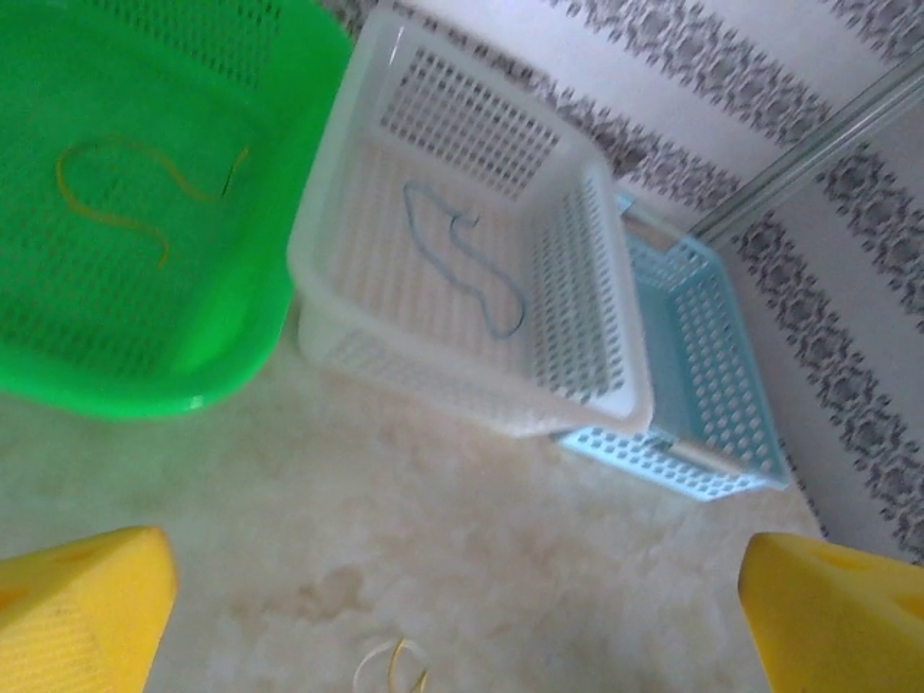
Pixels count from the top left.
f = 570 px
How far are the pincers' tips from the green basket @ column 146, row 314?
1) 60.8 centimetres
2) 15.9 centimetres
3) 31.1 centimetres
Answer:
3)
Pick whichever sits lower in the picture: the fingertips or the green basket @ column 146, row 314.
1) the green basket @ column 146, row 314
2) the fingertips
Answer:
2)
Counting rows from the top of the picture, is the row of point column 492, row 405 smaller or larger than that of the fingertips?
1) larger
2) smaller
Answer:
2)
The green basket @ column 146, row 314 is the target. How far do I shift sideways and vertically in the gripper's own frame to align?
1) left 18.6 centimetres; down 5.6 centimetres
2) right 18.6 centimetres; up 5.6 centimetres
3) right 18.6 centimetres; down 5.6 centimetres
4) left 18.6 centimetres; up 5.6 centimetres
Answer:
1)
